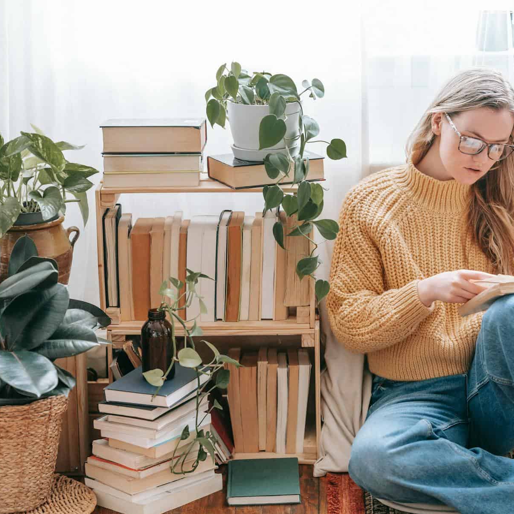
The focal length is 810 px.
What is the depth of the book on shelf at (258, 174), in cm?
171.8
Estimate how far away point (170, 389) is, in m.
1.680
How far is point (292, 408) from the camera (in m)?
1.872
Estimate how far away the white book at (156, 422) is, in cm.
168.0
